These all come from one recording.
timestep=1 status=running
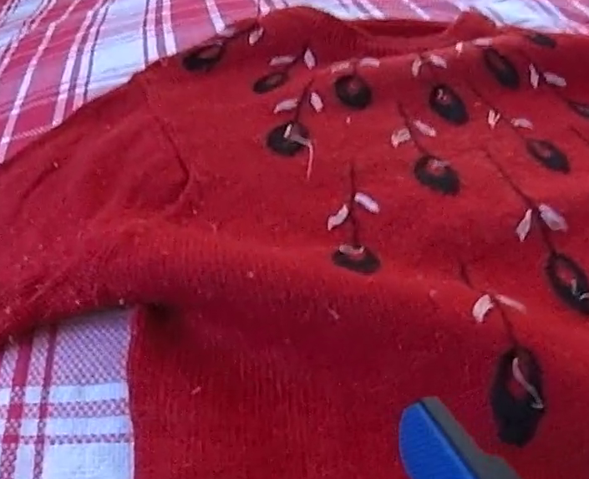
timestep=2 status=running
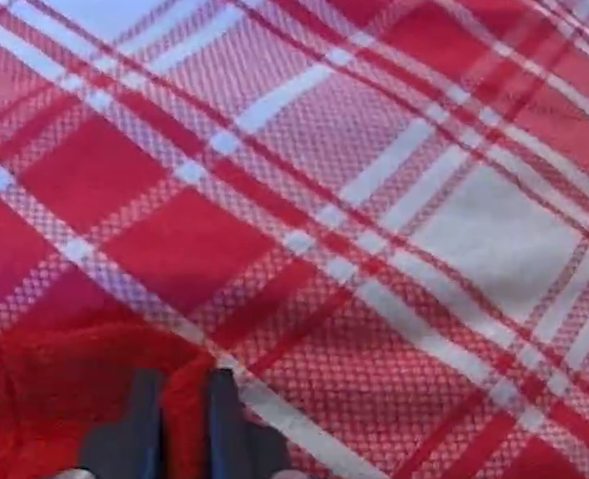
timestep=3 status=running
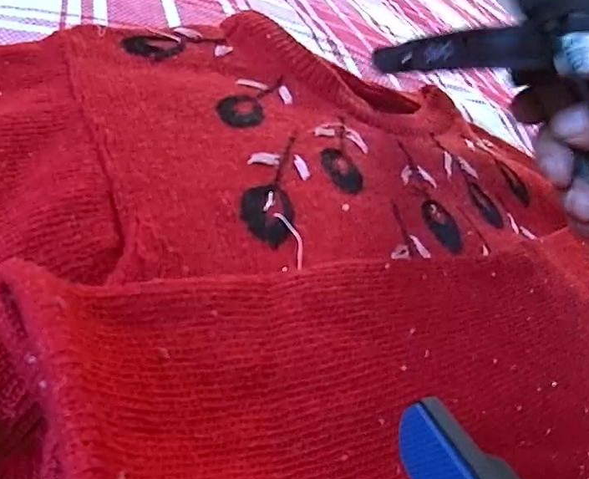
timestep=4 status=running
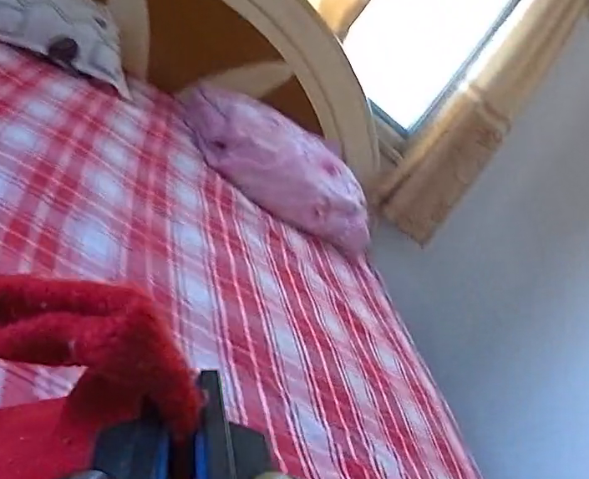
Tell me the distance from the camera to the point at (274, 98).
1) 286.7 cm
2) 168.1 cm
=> 2
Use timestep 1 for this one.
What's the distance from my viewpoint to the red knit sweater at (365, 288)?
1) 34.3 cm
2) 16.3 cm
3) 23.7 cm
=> 2
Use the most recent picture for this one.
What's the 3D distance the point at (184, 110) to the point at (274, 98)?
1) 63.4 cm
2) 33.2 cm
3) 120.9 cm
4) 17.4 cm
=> 2
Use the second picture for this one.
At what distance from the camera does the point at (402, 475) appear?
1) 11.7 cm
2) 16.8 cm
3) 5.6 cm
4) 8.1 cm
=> 1
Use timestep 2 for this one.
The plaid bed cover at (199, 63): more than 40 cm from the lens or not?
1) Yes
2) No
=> 2
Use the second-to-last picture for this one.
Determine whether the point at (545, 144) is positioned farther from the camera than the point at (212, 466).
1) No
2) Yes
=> 2
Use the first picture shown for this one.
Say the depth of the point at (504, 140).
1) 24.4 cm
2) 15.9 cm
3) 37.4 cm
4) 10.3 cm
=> 1
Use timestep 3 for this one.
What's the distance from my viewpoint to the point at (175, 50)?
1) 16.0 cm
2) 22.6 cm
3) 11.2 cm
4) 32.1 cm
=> 2
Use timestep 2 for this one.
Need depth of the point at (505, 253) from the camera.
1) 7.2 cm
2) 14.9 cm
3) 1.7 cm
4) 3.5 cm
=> 2
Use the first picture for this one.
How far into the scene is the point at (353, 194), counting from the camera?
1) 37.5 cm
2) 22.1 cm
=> 2
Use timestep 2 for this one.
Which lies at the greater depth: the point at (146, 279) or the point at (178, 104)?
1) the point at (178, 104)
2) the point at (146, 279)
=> 1
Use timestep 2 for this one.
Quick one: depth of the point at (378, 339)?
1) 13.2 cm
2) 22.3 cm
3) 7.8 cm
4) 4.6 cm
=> 1
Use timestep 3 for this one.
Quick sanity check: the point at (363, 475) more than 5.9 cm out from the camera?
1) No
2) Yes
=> 2
